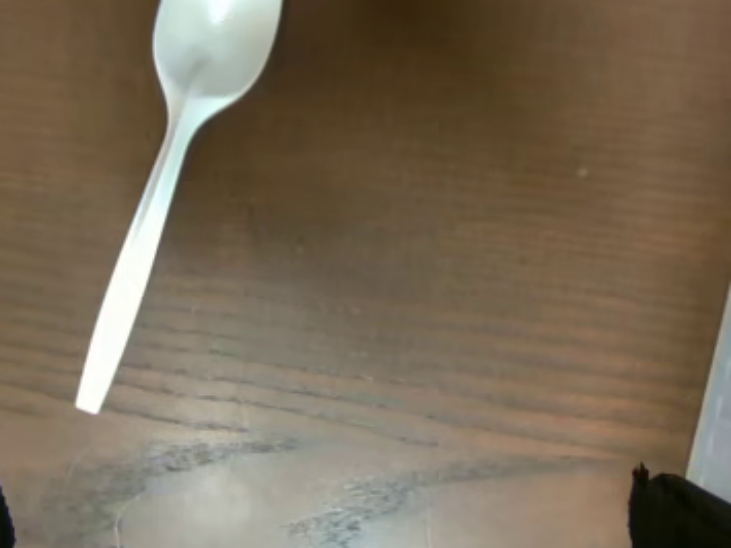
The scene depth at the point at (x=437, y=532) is 23.7 cm.
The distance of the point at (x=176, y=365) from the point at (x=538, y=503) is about 13.5 cm.
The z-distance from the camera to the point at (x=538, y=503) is 24.0 cm.
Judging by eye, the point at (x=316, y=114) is 22.1 cm from the camera.
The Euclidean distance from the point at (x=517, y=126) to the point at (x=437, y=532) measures 14.3 cm.
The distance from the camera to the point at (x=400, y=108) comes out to 22.4 cm.
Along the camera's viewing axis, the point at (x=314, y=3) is 21.8 cm out.
